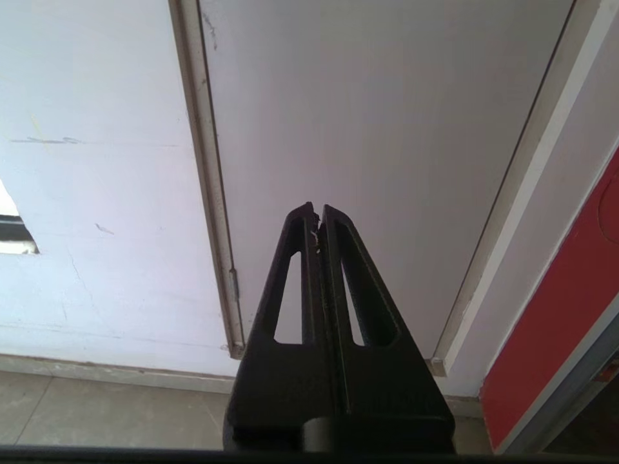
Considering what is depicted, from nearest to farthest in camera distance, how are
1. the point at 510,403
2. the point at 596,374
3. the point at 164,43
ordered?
the point at 164,43
the point at 596,374
the point at 510,403

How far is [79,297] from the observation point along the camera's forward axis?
3.246 ft

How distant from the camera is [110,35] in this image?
23.27 inches

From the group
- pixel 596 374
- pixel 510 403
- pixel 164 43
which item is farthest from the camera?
pixel 510 403

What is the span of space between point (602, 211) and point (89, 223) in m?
0.908

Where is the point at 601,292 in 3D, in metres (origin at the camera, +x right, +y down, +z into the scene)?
(0.441, 0.092, 0.669)

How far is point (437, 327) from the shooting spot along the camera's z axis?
40.37 inches

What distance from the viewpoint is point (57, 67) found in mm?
622

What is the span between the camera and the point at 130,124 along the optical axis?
0.681 meters

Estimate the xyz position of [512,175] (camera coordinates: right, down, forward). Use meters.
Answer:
(0.343, -0.096, 0.743)

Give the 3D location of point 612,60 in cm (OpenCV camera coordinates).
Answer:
(39.7, -22.6, 58.5)

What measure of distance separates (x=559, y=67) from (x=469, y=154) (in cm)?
16.9

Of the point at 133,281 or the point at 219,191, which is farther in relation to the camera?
the point at 133,281

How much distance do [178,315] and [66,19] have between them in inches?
26.24

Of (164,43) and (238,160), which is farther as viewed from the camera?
(238,160)

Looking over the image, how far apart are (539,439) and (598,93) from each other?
684mm

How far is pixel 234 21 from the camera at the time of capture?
23.79 inches

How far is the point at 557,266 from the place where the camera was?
2.585 feet

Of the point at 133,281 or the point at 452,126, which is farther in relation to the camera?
the point at 133,281

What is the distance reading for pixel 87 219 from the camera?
0.820 m

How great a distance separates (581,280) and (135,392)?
114.2 cm

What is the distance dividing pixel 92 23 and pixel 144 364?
0.910m

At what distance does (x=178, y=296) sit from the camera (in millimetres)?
961
